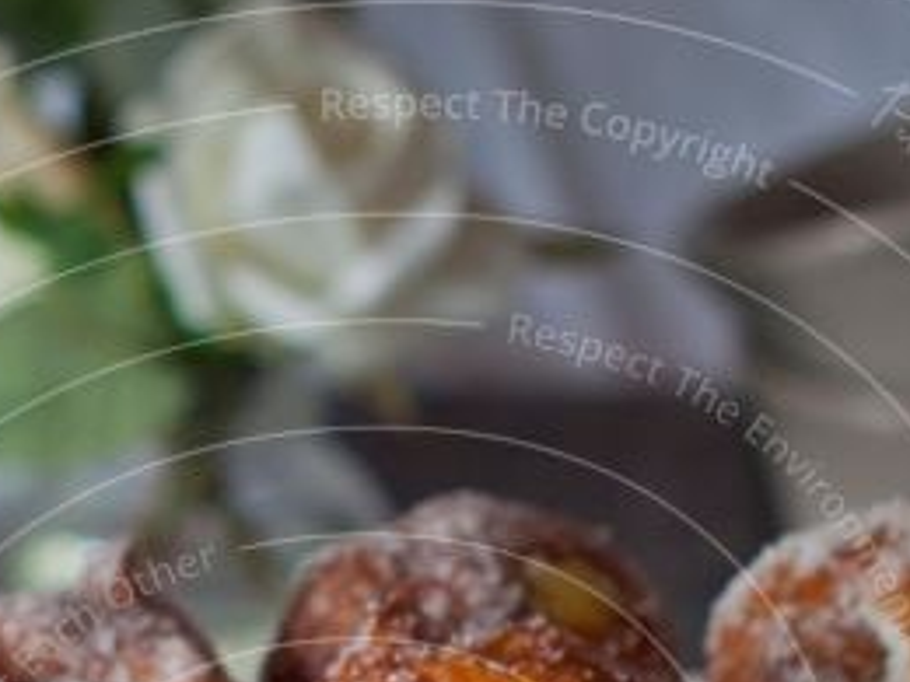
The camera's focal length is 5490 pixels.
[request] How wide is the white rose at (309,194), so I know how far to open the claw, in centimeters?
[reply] 7.7
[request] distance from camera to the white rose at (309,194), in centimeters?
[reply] 104.5
